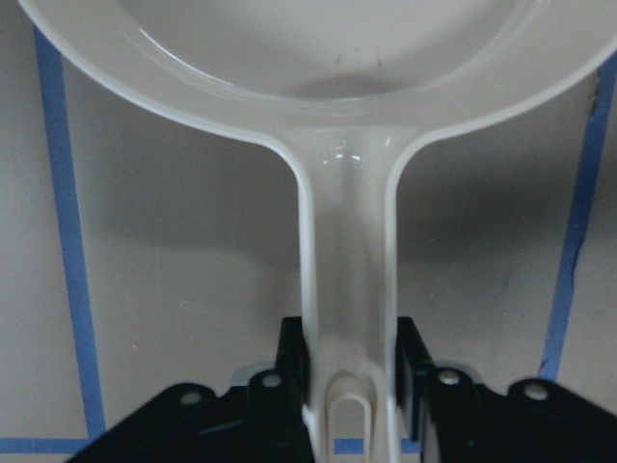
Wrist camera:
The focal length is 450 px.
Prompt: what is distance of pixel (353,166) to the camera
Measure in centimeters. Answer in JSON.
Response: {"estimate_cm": 15.1}

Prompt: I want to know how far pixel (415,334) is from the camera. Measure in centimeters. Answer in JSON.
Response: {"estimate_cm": 13.9}

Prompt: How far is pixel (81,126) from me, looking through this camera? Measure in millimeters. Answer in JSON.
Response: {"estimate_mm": 193}

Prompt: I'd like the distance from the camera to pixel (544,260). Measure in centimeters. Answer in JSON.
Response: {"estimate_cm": 21.9}

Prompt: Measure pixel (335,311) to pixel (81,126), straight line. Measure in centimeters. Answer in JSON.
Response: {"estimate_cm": 13.5}

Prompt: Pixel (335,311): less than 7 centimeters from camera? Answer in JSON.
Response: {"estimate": false}

